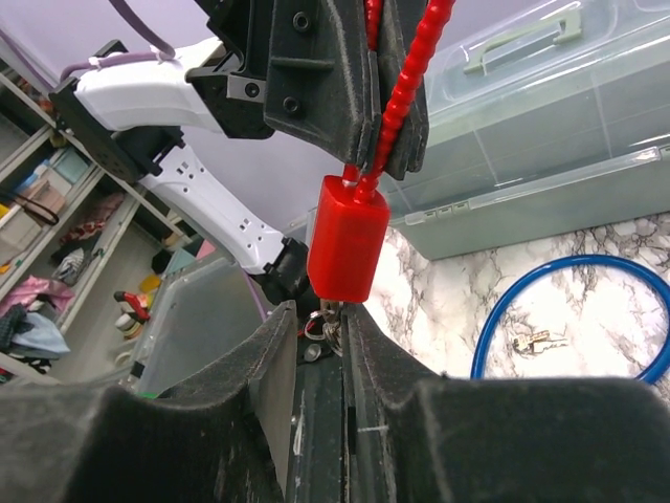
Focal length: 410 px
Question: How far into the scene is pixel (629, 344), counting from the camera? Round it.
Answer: Roughly 40cm

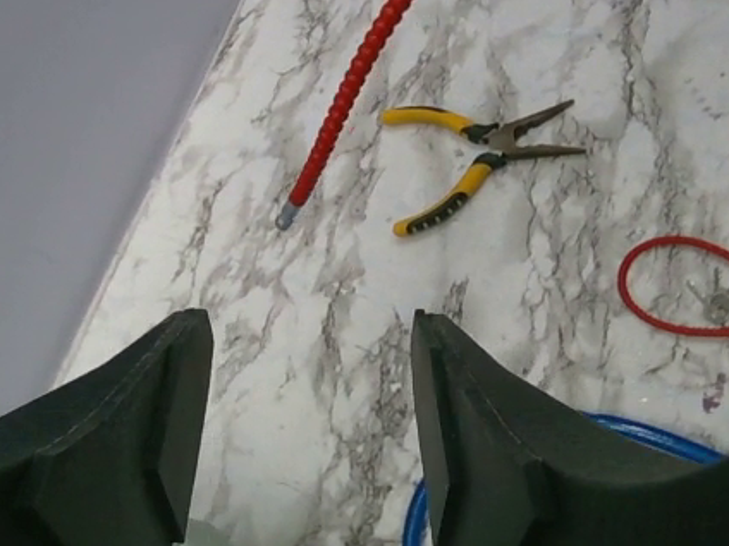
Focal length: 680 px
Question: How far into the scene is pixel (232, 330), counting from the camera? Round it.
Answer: Roughly 55cm

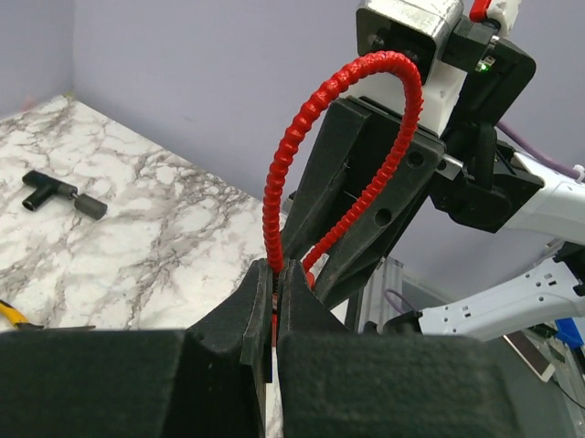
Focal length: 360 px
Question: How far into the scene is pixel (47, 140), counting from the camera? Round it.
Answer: Roughly 64cm

